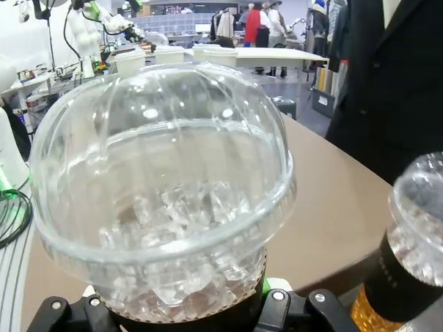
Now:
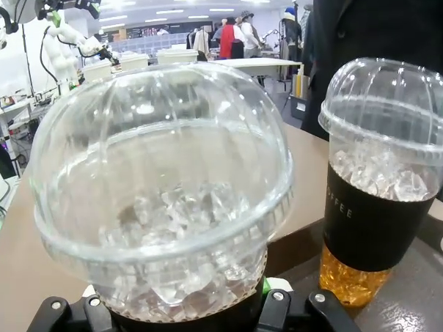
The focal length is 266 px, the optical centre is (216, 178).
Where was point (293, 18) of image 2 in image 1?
[322, 11]
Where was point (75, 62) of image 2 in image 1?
[98, 38]
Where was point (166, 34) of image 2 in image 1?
[191, 13]
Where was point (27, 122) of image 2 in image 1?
[46, 95]
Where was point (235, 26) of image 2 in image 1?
[262, 12]
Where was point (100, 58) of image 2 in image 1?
[125, 36]
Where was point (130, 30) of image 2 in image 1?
[154, 6]
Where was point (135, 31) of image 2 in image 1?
[159, 8]
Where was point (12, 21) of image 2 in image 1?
[43, 6]
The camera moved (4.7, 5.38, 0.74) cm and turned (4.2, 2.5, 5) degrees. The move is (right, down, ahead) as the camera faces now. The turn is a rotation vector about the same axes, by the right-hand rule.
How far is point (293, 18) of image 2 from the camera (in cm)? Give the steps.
In image 1: (322, 11)
Lens distortion: too large to triangulate
Estimated depth ≈ 379.8 cm
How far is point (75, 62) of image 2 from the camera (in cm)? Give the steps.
In image 1: (98, 38)
Lens distortion: too large to triangulate
Estimated depth ≈ 217.0 cm
